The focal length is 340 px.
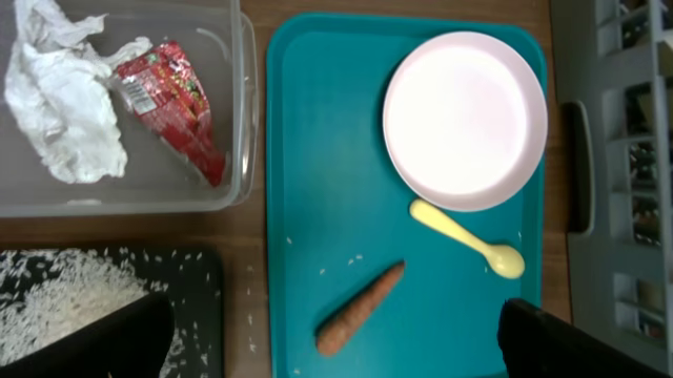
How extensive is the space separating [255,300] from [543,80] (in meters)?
0.393

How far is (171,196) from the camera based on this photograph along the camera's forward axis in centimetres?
32.6

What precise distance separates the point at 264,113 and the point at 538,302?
372mm

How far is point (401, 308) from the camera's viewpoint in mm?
375

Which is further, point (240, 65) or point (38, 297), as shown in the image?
point (38, 297)

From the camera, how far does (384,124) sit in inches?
13.48

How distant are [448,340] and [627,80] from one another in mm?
321

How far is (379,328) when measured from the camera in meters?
0.371

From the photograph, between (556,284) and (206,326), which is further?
(556,284)

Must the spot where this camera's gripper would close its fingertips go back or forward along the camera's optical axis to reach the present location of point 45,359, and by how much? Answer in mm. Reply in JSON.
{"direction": "back", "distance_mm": 37}

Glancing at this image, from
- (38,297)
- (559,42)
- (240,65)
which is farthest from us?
(559,42)

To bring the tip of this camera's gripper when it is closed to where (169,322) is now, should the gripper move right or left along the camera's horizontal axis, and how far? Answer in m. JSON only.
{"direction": "left", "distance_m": 0.046}

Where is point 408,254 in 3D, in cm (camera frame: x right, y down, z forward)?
(7.7, 7.1, 37.3)

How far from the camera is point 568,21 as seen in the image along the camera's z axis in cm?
37.5

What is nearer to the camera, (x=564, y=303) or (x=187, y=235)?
(x=187, y=235)

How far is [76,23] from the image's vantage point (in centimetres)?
28.2

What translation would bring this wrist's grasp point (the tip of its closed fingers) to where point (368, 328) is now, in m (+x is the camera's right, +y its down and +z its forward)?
(0.034, 0.117, 0.274)

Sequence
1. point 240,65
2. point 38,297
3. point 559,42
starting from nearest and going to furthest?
1. point 240,65
2. point 38,297
3. point 559,42

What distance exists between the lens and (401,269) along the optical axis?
0.366 meters

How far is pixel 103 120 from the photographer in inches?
11.74

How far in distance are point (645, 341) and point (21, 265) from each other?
598mm

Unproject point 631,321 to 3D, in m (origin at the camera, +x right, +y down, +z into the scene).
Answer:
(0.297, 0.134, 0.342)

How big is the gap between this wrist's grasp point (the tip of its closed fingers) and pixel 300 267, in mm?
267

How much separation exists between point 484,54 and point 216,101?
28.5cm

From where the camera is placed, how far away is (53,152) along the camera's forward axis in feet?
0.943

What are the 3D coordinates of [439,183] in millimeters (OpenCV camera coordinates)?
(110, -7, 373)

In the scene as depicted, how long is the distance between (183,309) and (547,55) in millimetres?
485
